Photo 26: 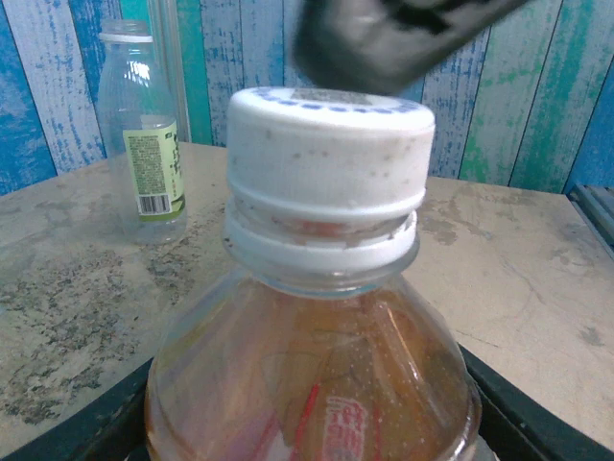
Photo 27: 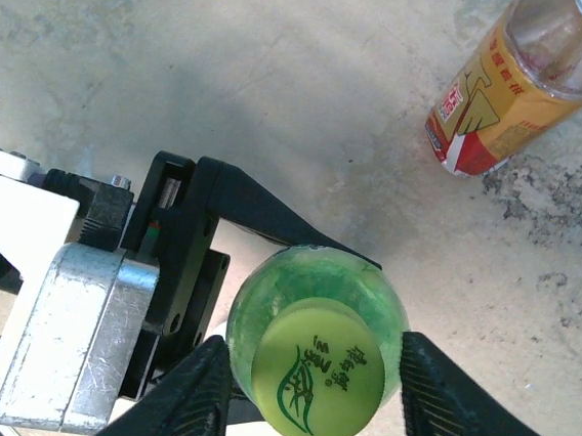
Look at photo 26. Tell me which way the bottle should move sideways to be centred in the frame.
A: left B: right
B
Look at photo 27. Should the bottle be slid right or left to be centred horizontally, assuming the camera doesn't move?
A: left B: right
A
